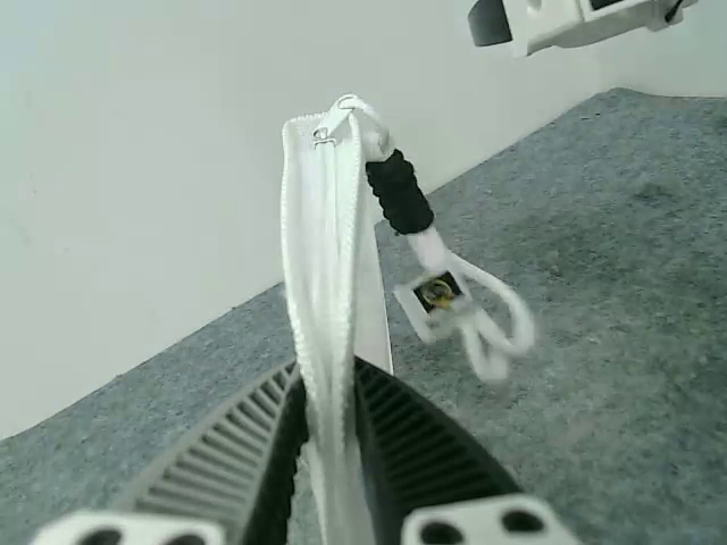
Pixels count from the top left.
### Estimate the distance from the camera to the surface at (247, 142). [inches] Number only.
18.0

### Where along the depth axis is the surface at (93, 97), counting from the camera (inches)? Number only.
15.8

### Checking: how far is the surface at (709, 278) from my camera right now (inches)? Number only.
11.7

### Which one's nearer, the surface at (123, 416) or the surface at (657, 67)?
surface at (123, 416)

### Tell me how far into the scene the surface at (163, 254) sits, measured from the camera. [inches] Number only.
17.5

